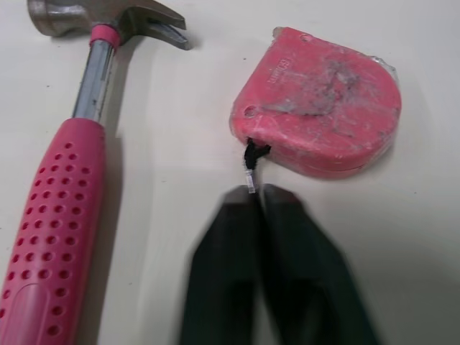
Input: What's the grasp width for the pink tape measure?
Output: roughly 56 millimetres
Input: Tell me how far it is between the hammer and the pink tape measure.
Output: roughly 91 millimetres
Input: What depth does the camera see the hammer at?
Output: roughly 86 millimetres
Input: Where along the depth axis is the pink tape measure, counting from the camera?
Output: roughly 100 millimetres
